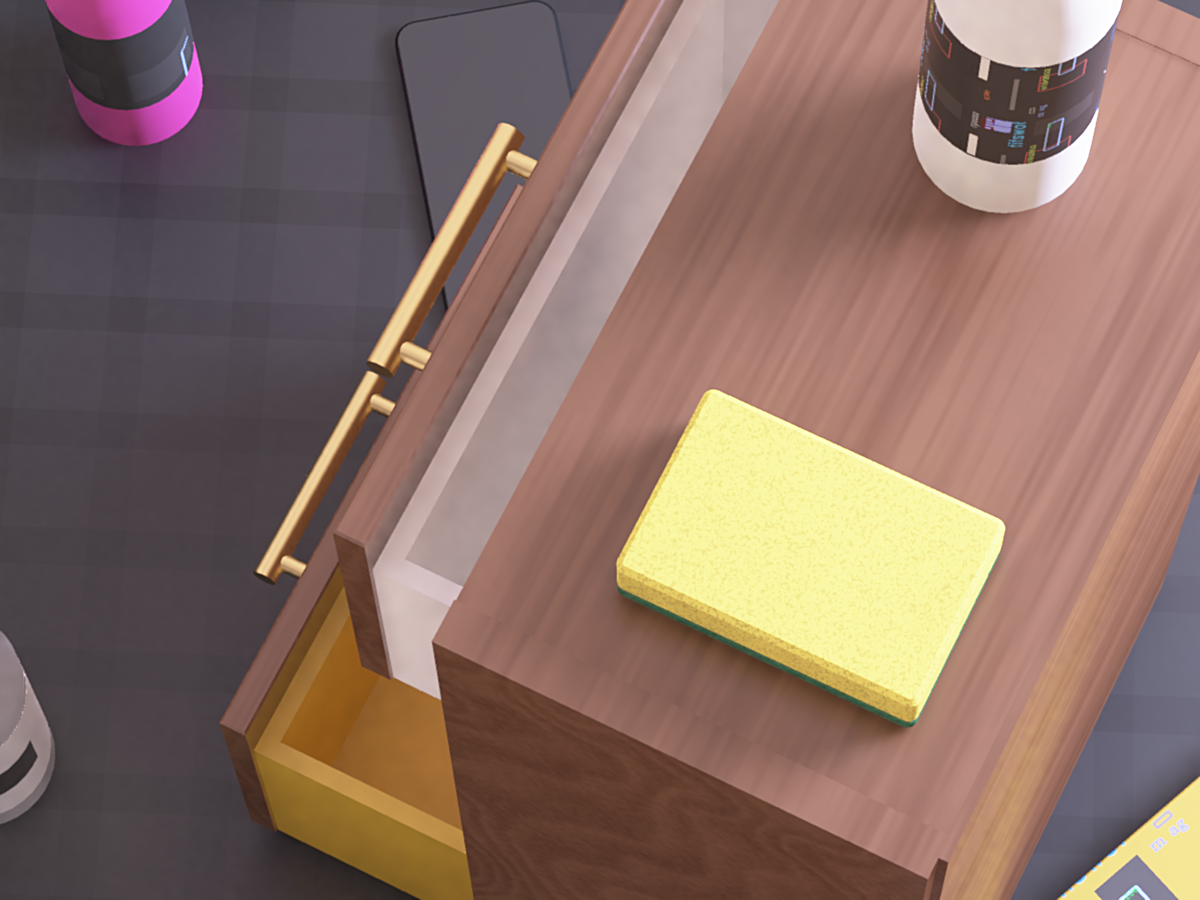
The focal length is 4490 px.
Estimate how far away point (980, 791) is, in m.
1.431
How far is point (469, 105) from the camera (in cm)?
208.0
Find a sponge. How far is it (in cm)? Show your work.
Location: (809, 558)
Edges: (656, 485), (962, 628)
Size in pixels = sqrt((962 - 656)**2 + (628 - 485)**2) = 338 px
Actual size ~ 10.8 cm
Distance from the camera = focal length * actual size / size in pixels = 4490 * 10.8 / 338 = 143.5 cm
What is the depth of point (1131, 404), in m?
1.475
